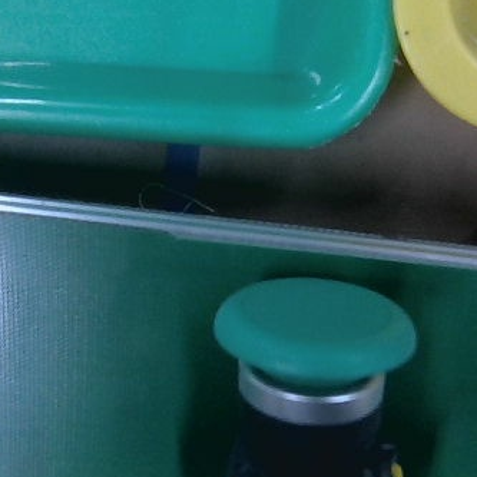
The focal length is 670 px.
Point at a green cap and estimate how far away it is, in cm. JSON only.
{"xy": [312, 331], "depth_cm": 13.1}
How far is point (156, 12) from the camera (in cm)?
19.9
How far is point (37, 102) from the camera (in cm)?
18.1
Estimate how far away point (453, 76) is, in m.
0.175
